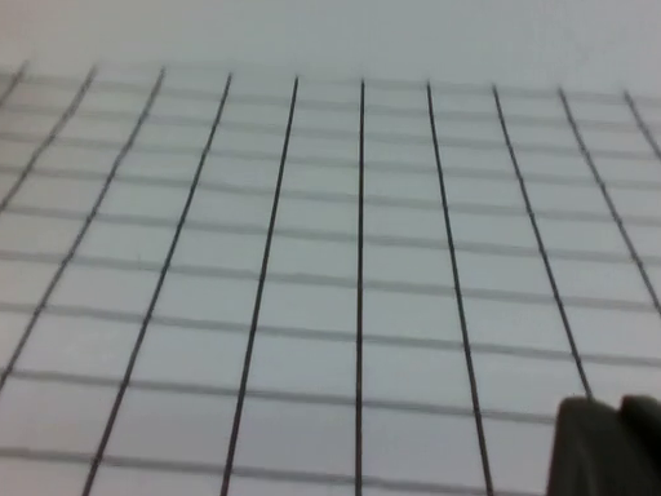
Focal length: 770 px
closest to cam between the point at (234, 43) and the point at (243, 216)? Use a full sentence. Checking the point at (234, 43) against the point at (243, 216), the one with less depth is the point at (243, 216).
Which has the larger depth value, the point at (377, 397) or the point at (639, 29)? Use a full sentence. As for the point at (377, 397) and the point at (639, 29), the farther away is the point at (639, 29).
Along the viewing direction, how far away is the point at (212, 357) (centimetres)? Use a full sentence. The camera sees the point at (212, 357) at a depth of 28.5 cm.
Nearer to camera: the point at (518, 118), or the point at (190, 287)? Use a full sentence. Of the point at (518, 118) and the point at (190, 287), the camera is closer to the point at (190, 287).
